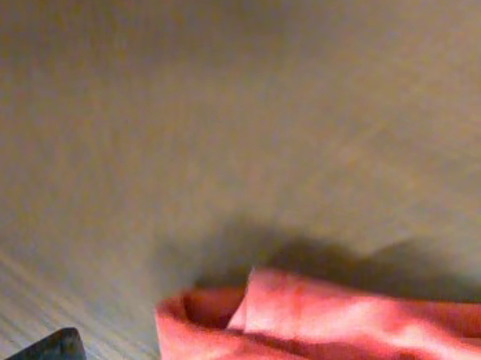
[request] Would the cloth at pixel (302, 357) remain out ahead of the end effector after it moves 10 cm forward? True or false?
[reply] false
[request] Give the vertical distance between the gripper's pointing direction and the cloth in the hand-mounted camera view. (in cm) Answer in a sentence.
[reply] Jog 5.8 cm down.
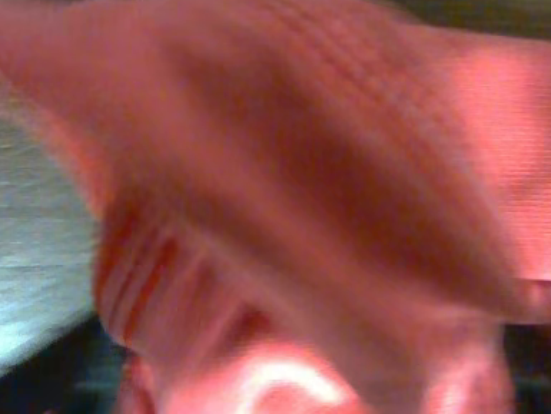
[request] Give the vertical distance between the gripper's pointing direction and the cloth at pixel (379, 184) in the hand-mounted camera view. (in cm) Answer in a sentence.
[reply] Jog 3.5 cm up.
